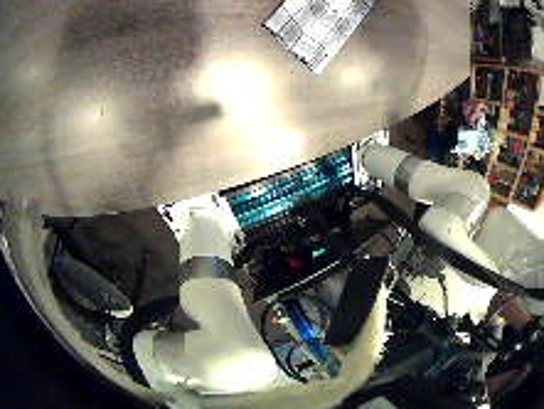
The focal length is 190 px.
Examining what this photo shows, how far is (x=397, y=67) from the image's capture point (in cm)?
24.5

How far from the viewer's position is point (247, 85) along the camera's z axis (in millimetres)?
209

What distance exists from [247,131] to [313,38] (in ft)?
0.55

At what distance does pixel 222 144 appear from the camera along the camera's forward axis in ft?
0.83

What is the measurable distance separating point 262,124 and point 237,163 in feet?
0.23

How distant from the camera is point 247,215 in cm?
45.3

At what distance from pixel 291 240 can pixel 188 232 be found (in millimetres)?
276

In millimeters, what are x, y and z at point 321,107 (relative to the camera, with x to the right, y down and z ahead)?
(75, -148, 257)

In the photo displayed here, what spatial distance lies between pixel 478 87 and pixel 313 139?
2408 millimetres

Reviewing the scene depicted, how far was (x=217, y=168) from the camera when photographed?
27.2 centimetres

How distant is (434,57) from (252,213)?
0.62m

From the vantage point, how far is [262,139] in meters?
0.26

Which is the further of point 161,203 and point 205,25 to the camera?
point 161,203

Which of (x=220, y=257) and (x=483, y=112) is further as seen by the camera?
(x=483, y=112)

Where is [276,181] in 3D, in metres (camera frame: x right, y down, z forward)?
(0.011, -0.051, 0.426)

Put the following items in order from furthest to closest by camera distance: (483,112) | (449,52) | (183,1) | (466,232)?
(483,112)
(449,52)
(466,232)
(183,1)

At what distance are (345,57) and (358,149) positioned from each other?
26.8cm

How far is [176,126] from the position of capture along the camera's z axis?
22.0 centimetres

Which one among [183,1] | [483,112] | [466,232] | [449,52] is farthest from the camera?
[483,112]

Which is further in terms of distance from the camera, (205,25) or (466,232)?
(466,232)

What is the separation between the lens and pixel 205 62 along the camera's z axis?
17.9cm

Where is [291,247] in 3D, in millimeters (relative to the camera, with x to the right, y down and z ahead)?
(51, 123, 554)

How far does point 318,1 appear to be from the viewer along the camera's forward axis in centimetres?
14.0
